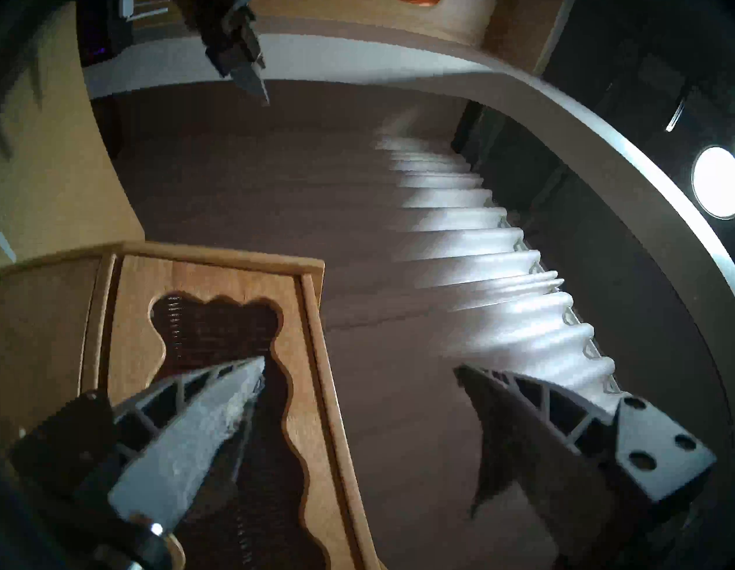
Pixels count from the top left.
Prompt: Which one is closer to the lens, the point at (x=108, y=375) or the point at (x=458, y=49), in this image? Reply in plain English.
Response: In this photo, of the point at (x=108, y=375) and the point at (x=458, y=49), the one closer to the camera is the point at (x=108, y=375).

Prompt: Tell me if the point at (x=246, y=161) is farther away than the point at (x=397, y=458). (Y/N)
Response: Y

Prompt: Which one is farther, camera-wise: the point at (x=316, y=154) or the point at (x=530, y=97)? Reply in plain English.
Response: Checking the point at (x=316, y=154) against the point at (x=530, y=97), the farther from the camera turns out to be the point at (x=316, y=154).

Prompt: How far away does the point at (x=206, y=212) sit from the point where this was shot (metres)? Reply in plain English.
Response: Looking through the camera, the point at (x=206, y=212) is about 1.56 metres away.

